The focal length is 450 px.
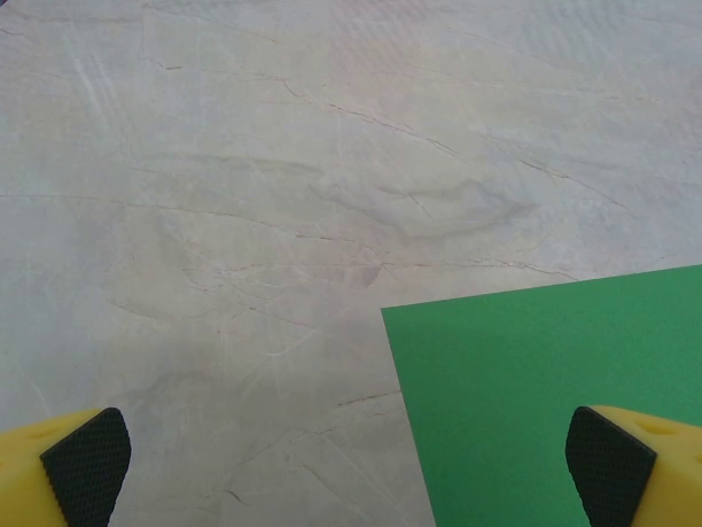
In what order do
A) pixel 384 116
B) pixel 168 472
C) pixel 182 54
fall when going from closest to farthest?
1. pixel 168 472
2. pixel 384 116
3. pixel 182 54

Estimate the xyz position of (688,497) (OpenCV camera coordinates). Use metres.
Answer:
(0.047, 0.033, 0.064)

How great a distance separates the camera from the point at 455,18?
0.30 m

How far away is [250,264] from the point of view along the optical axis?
0.18 metres

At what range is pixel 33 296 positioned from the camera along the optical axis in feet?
0.54

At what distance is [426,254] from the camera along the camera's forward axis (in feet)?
0.61

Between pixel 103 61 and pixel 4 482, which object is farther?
pixel 103 61

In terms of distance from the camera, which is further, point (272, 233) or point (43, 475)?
point (272, 233)

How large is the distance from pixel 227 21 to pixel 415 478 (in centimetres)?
28.8

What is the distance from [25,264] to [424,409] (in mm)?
161

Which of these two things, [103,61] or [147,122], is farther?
[103,61]

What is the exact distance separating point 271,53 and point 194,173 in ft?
0.36

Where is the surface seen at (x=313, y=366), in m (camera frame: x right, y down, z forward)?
(-0.013, 0.035, 0.154)

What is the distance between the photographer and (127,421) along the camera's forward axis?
0.459 feet

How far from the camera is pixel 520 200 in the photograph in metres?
0.21

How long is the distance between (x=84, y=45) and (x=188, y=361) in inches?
8.89

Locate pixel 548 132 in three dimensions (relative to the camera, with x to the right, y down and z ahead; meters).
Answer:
(0.103, -0.068, 0.235)

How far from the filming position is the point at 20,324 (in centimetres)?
15.7

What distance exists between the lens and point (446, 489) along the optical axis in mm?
133

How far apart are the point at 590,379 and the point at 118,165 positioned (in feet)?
0.70

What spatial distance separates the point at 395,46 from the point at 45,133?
0.662 feet

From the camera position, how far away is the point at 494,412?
0.15m

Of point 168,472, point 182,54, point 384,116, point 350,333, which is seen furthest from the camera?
point 182,54
